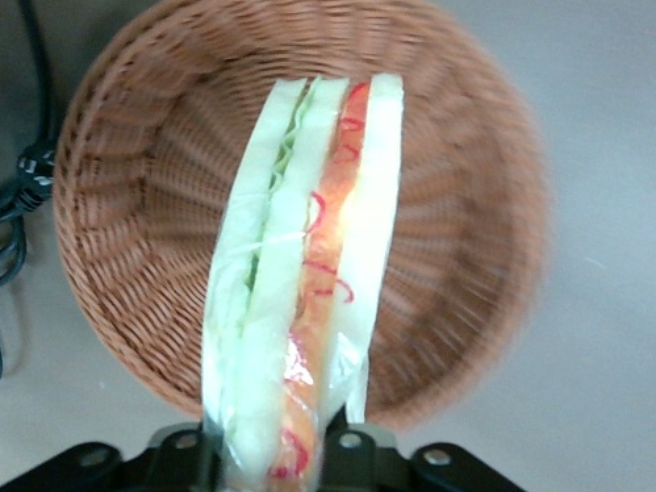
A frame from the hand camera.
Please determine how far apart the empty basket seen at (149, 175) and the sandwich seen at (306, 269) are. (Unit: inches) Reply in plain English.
The distance separating the empty basket seen at (149, 175) and the sandwich seen at (306, 269) is roughly 9.5 inches.

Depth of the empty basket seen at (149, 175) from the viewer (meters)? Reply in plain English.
In this image, the depth of the empty basket seen at (149, 175) is roughly 0.340 meters.

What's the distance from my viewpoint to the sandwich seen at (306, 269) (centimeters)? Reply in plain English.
Looking through the camera, the sandwich seen at (306, 269) is about 13.5 centimeters away.

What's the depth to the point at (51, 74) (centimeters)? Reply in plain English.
The point at (51, 74) has a depth from the camera of 33.6 centimeters.

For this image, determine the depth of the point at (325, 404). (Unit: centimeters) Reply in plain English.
The z-distance from the camera to the point at (325, 404) is 12.6 centimeters.

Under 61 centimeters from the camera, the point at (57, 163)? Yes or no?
yes

